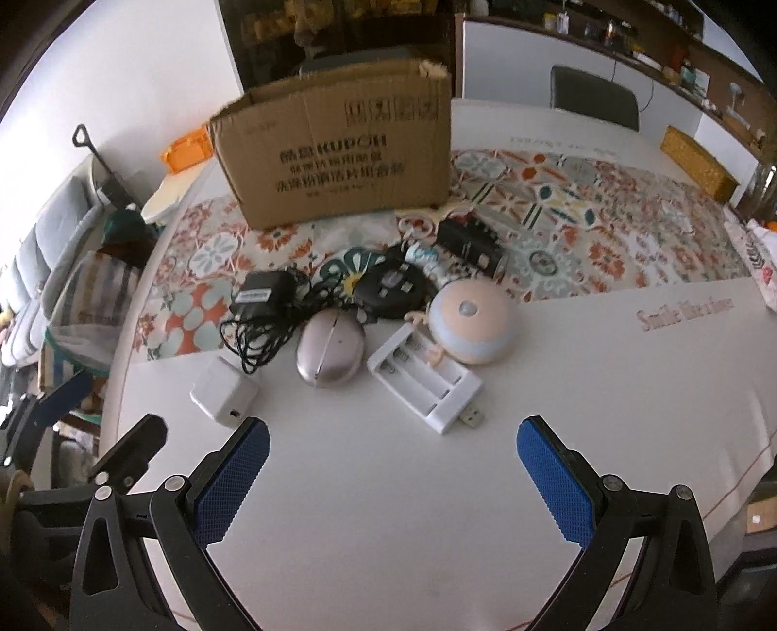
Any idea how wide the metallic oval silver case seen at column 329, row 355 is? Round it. ~0.05 m.
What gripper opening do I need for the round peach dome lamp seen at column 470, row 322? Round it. ~0.07 m.
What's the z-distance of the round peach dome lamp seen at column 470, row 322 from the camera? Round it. ~0.20 m.
